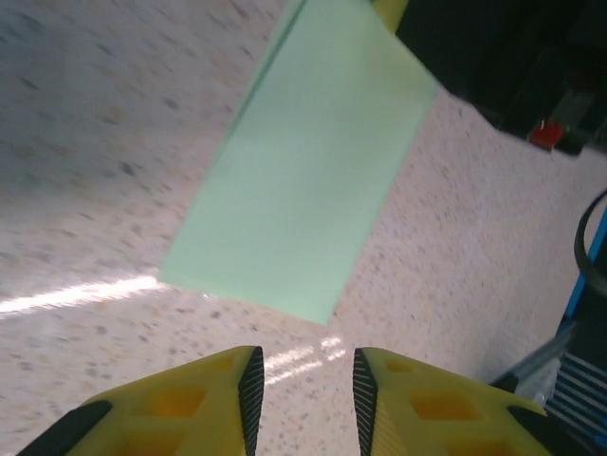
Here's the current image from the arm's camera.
What's the range from the camera to the spot at pixel x=24, y=136?
a: 10.4 cm
b: 7.1 cm
a
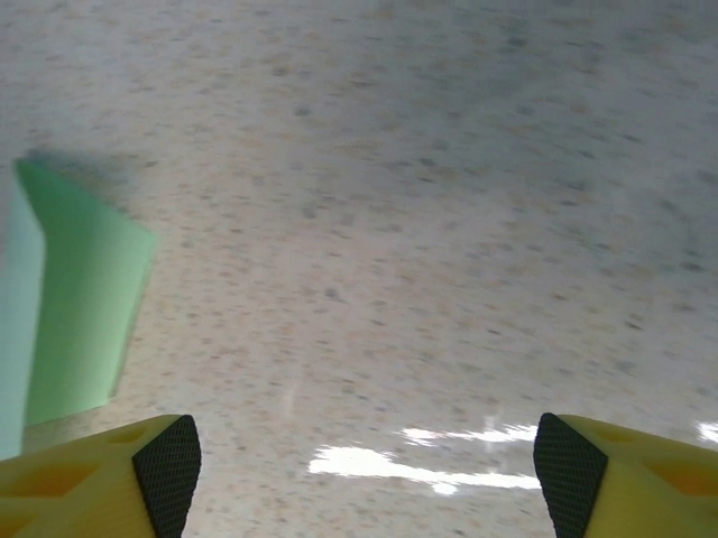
What's the range from the camera to the spot at pixel x=251, y=470?
a: 9.3 cm
b: 4.4 cm
c: 19.5 cm
d: 41.2 cm
c
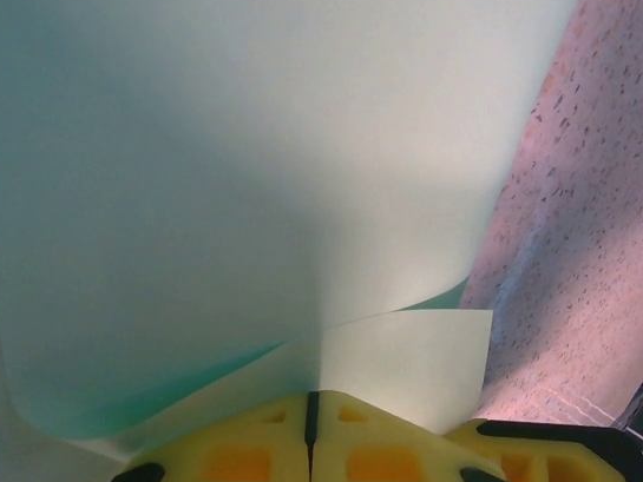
What's the range from the camera to the spot at pixel x=144, y=370?
a: 6.3 cm
b: 9.0 cm
a
